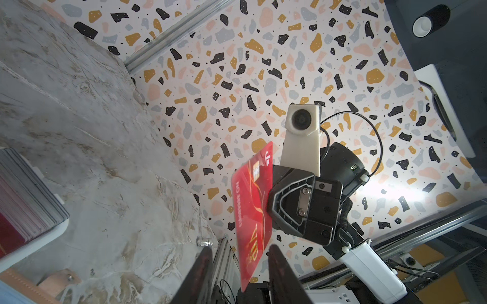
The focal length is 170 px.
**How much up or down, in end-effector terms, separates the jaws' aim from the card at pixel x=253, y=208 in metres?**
up: 0.014

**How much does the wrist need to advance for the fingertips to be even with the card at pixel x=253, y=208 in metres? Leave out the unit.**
0.020

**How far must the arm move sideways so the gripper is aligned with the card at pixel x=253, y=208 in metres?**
right: 0.007

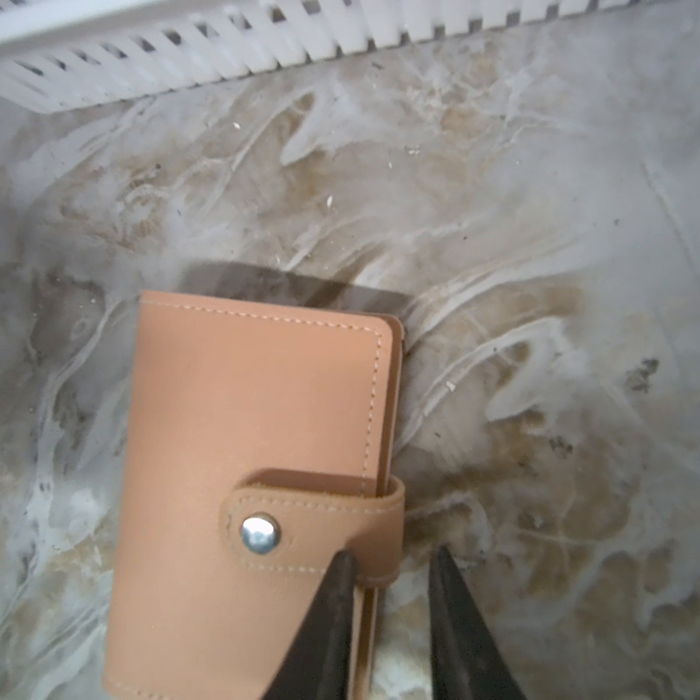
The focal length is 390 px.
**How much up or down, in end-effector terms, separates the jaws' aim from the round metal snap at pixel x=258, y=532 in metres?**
up: 0.008

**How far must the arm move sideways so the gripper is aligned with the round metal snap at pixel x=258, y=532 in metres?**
left: 0.033

